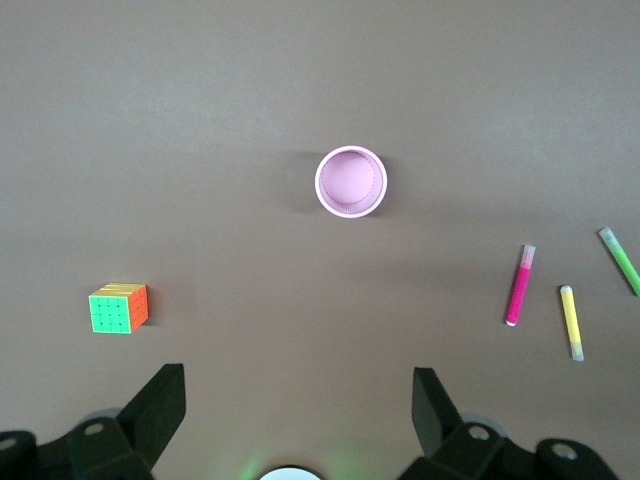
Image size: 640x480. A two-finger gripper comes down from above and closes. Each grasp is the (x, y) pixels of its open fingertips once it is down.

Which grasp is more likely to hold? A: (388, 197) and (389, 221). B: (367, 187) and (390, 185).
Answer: B

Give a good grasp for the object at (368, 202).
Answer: [[367, 170], [385, 158]]

